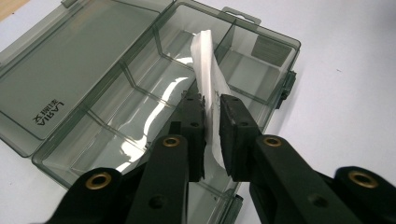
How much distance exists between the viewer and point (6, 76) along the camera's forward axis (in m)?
0.206

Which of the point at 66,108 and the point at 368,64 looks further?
the point at 368,64

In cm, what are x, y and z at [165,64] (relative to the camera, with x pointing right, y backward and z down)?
(-3.6, -21.9, -5.2)

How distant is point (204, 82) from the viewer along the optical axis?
113 millimetres

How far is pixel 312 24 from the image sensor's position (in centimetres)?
25.1

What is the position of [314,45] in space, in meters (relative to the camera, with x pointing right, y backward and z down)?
(0.136, -0.236, -0.079)

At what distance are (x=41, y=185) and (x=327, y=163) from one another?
0.799 ft

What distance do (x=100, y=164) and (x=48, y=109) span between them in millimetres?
68

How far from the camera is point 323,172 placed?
173mm

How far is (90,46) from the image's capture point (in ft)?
0.738

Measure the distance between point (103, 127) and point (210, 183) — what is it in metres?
0.109

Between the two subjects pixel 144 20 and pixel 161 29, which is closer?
pixel 161 29

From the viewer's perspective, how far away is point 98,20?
0.794ft

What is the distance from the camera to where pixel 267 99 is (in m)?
0.202

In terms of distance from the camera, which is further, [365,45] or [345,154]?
[365,45]

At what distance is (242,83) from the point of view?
0.211m

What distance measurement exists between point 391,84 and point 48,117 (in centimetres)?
33.8

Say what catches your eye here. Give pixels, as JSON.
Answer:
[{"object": "open box", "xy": [94, 80]}]
